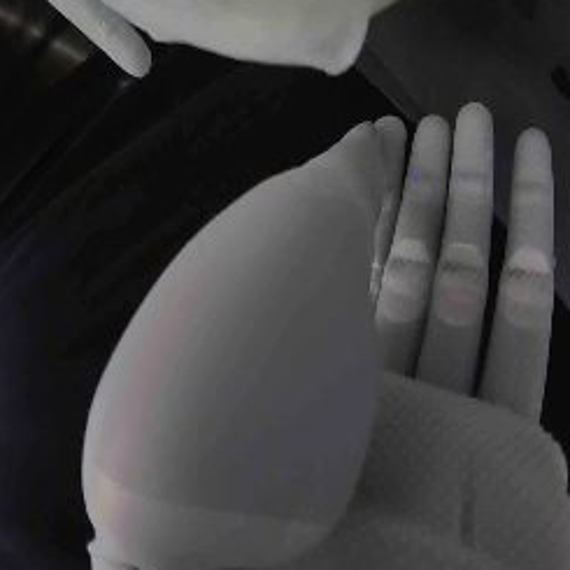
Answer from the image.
Query: Pixel <36, 154> farther than pixel <508, 63> by in centimeters?
Result: 81.6cm
Query: depth from camera for pixel <561, 133>
Give it in centimeters.
Result: 12.1cm
Query: Compute the depth of pixel <75, 105> in camera coordinates. Give it in centimeters.
Result: 91.3cm
Query: Which of pixel <89, 108> and pixel <522, 33> is at the front, depth-wise?
Result: pixel <522, 33>
Query: Give me the range from the camera to pixel <82, 87>. Give it in centimeters.
Result: 88.5cm
Query: How far would I have to move to get from pixel <89, 108> to pixel <522, 33> in a straight line in centimeters?
Result: 124.2cm
Query: Roughly how far is pixel <561, 133> from pixel <36, 154> in the actual scene in centimeters?
Result: 140.5cm
